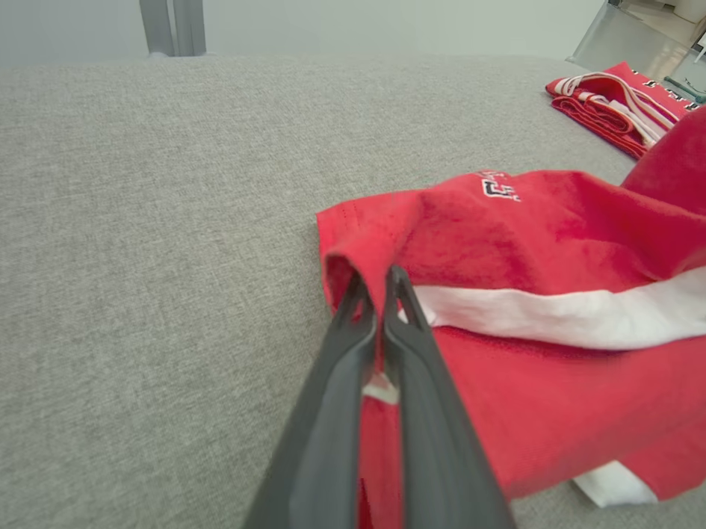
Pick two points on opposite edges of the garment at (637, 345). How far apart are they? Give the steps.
Real size ≈ 13.3 cm
Edges: (585, 174), (682, 491)
Size in pixels = √((682 − 585)² + (491 − 174)²) = 332 px
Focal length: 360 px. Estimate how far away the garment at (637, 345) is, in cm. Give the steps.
Depth = focal length × real size / size in pixels = 360 × 13.3 / 332 = 14.4 cm
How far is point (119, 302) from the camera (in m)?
0.125
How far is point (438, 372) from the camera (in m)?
0.069
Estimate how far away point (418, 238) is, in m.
0.131
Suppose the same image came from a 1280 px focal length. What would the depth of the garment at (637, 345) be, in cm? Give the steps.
Depth = focal length × real size / size in pixels = 1280 × 13.3 / 332 = 51.3 cm
